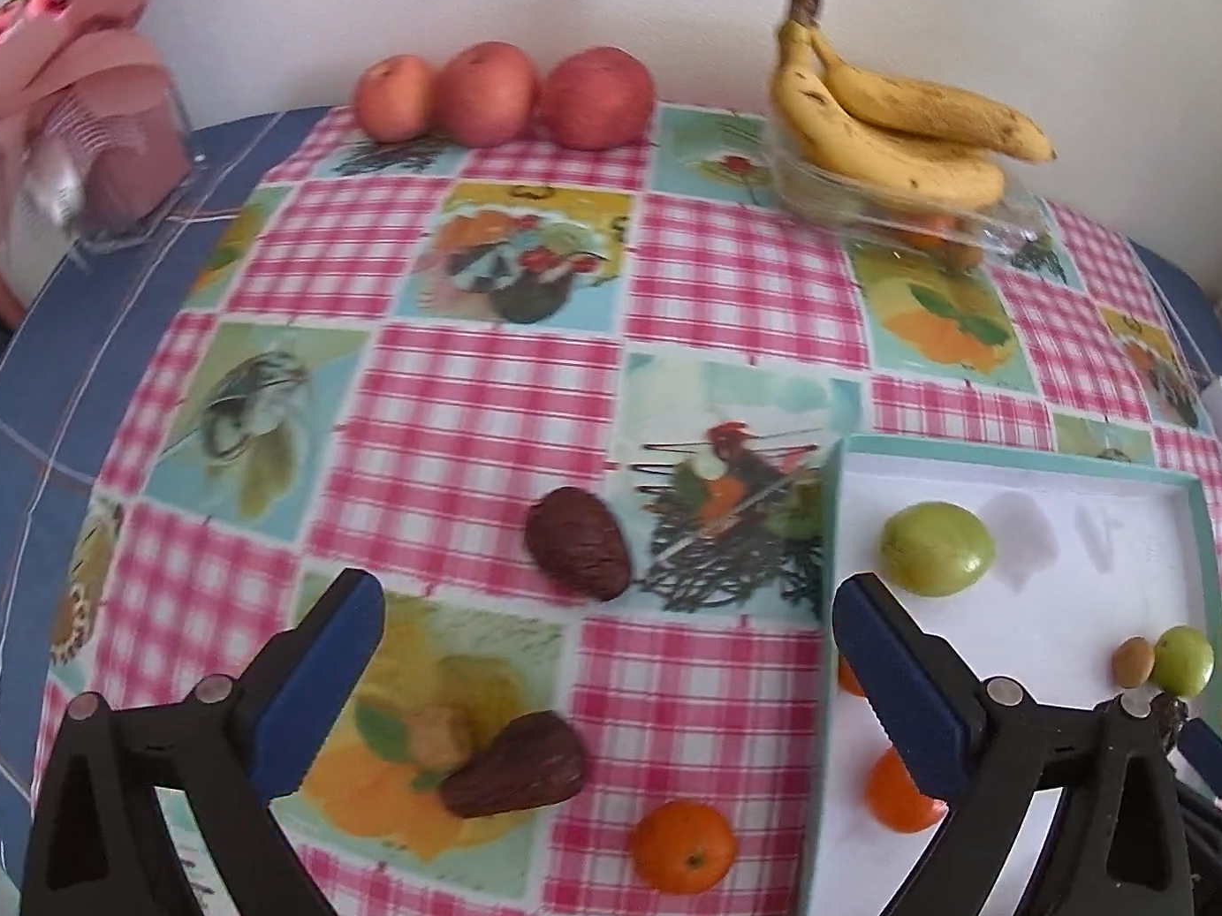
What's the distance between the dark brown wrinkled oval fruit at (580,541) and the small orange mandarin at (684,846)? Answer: 11.0 cm.
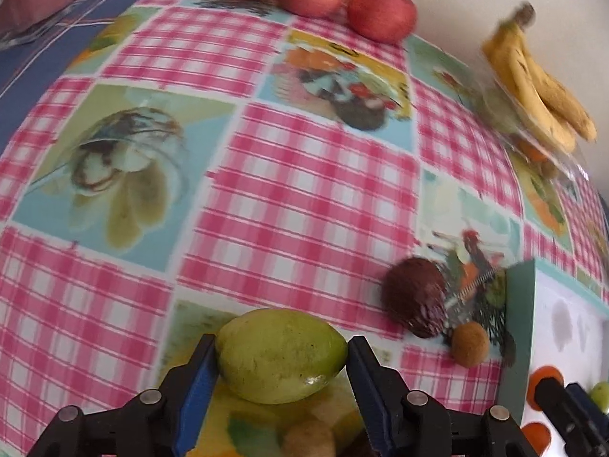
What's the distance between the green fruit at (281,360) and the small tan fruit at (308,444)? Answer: 4.5 cm.
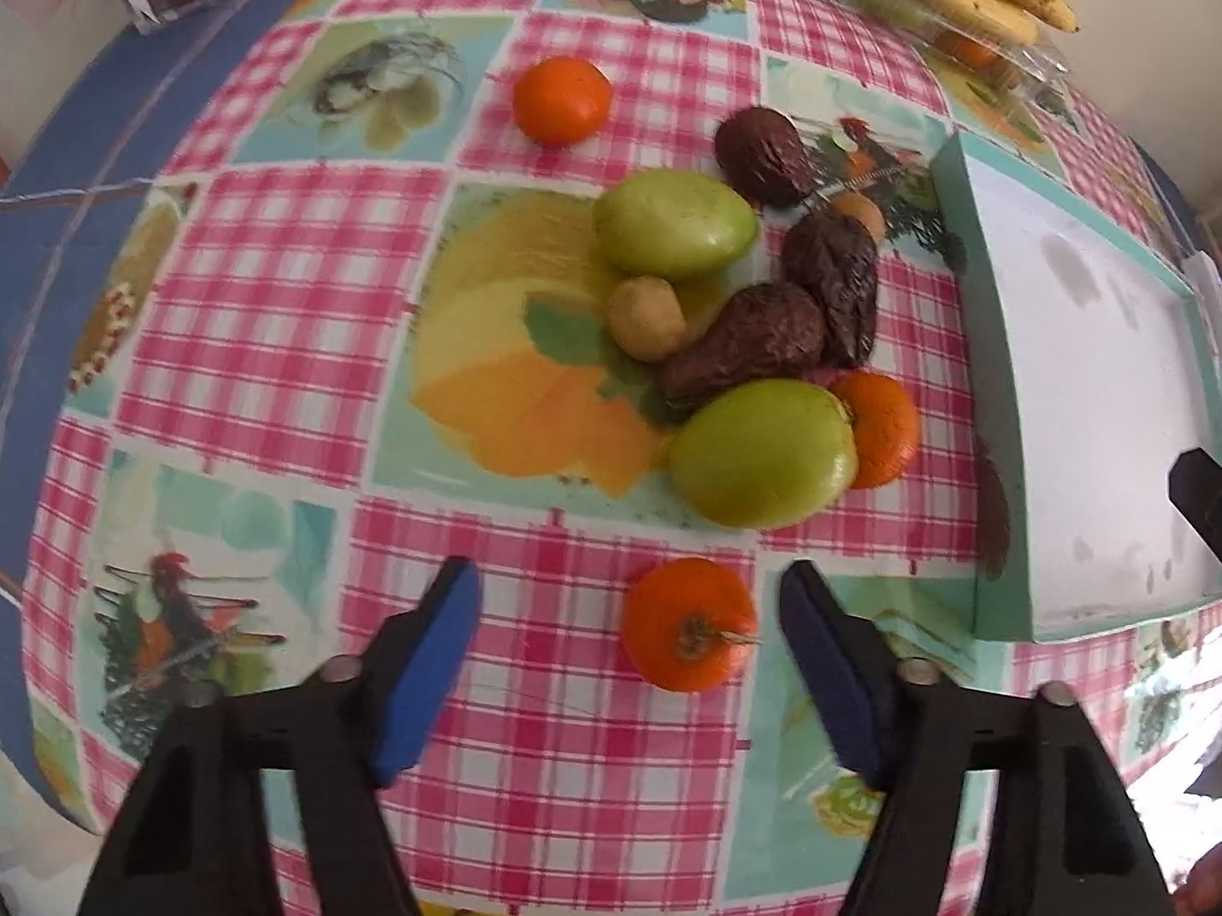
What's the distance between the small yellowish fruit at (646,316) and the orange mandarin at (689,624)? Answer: 8.4 cm.
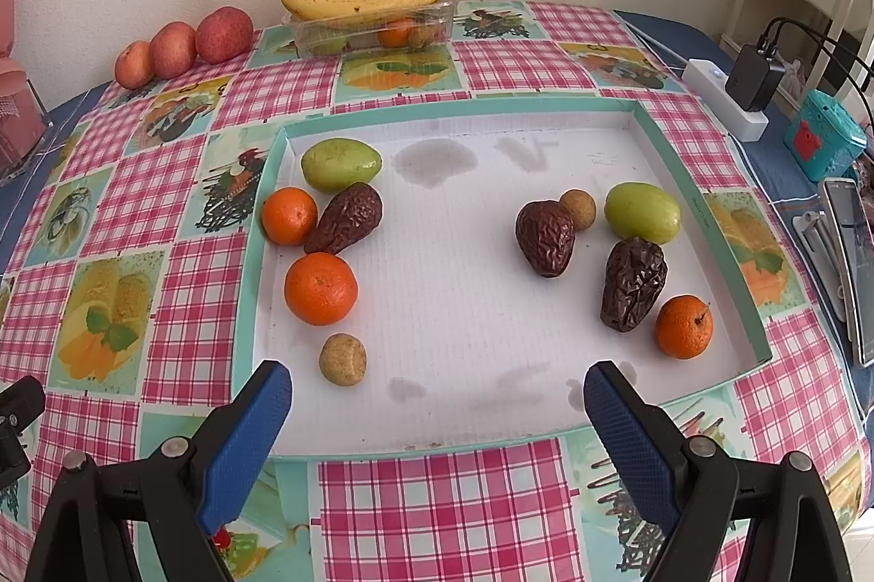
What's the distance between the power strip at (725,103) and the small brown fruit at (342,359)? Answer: 42.7 cm.
